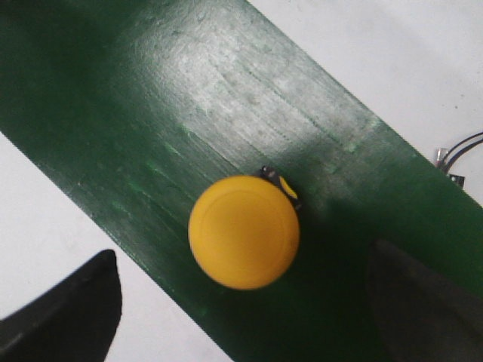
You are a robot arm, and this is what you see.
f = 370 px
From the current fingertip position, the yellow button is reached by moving 0.0 centimetres to the left, 0.6 centimetres up and 1.6 centimetres forward.
